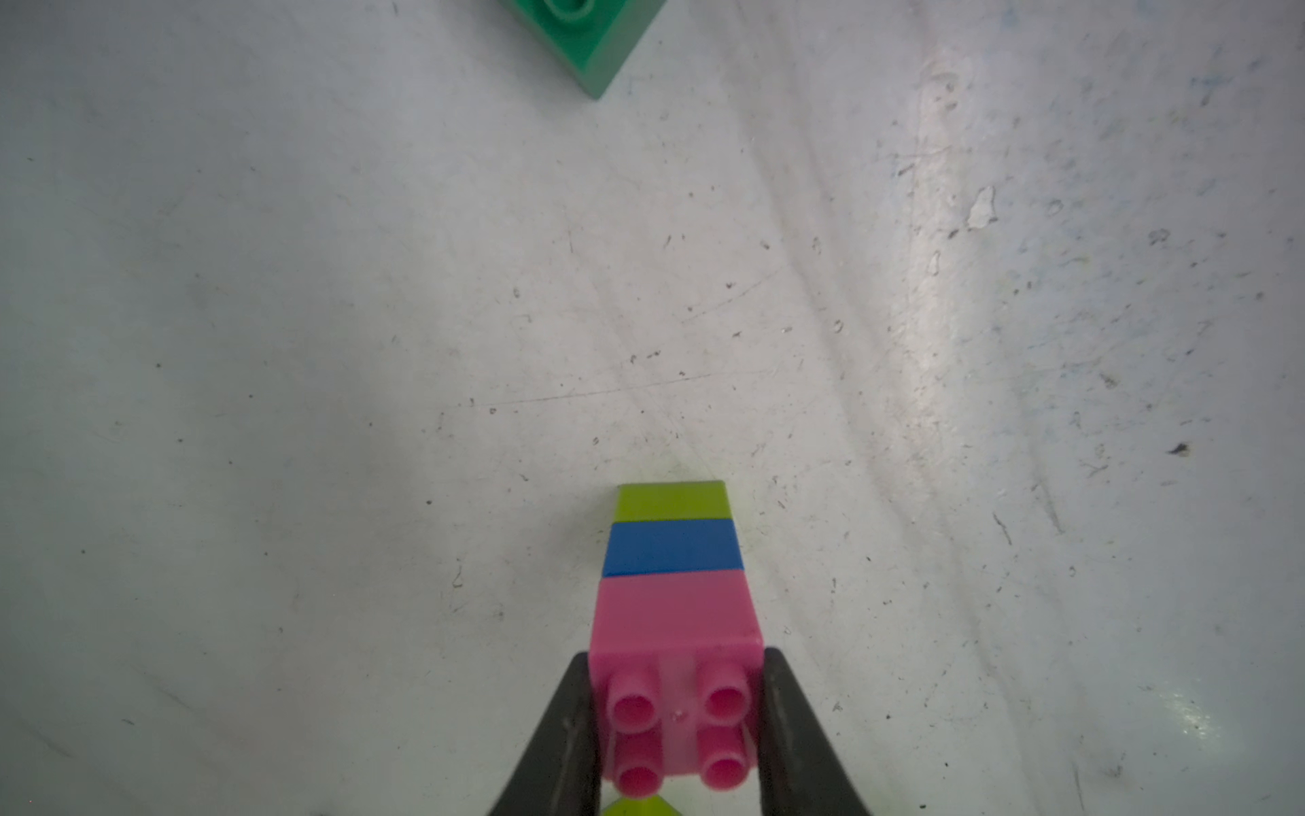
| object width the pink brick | 0.030 m |
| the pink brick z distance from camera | 0.083 m |
